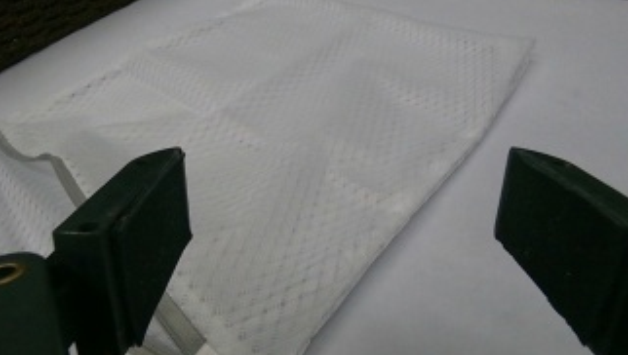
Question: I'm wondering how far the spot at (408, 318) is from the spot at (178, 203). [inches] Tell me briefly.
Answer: About 4.6in.

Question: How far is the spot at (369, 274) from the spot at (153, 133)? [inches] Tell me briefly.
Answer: Straight line: 6.7in.

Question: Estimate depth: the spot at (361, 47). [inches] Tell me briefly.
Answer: I'd say 13.2in.

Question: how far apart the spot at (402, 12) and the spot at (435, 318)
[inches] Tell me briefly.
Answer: It's about 11.5in.

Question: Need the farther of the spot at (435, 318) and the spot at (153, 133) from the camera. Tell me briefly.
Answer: The spot at (153, 133), by depth.

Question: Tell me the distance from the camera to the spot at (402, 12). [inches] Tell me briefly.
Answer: The depth is 14.9in.

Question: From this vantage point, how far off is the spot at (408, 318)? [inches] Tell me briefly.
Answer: That's 6.8in.

